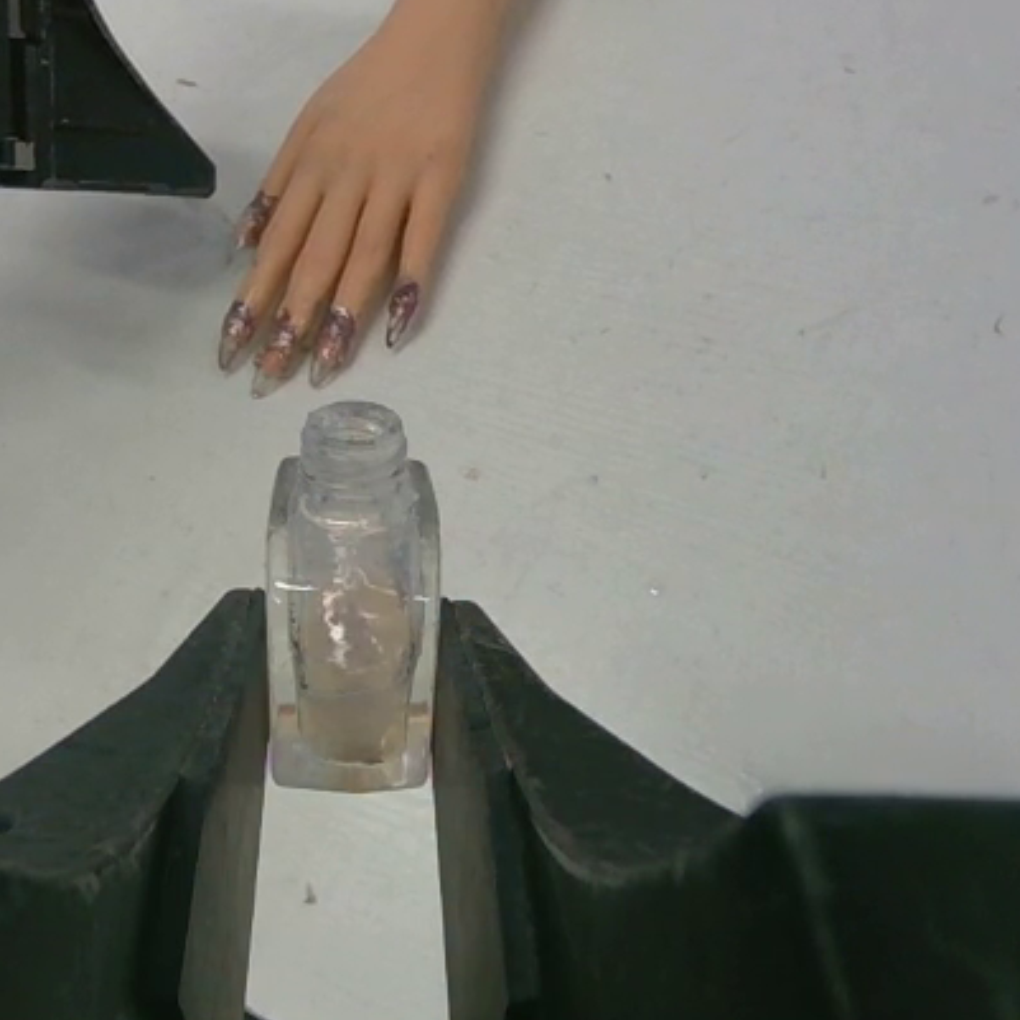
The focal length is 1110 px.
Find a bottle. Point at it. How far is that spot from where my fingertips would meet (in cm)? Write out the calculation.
Where the fingertips would meet: pixel (348, 617), depth ~ 14.9 cm
Bottle: pixel (352, 522), depth ~ 12.4 cm
Forward = object depth - fingertip depth = 12.4 - 14.9 = -2.5 cm
Right of the fingertips ~ 0.1 cm
Down from the fingertips ~ -1.4 cm
Distance = sqrt(forward**2 + right**2 + down**2) = sqrt((-2.5)**2 + 0.1**2 + (-1.4)**2) = 2.9 cm
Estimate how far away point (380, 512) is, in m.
0.12
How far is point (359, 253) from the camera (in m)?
0.44
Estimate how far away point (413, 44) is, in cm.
46.0
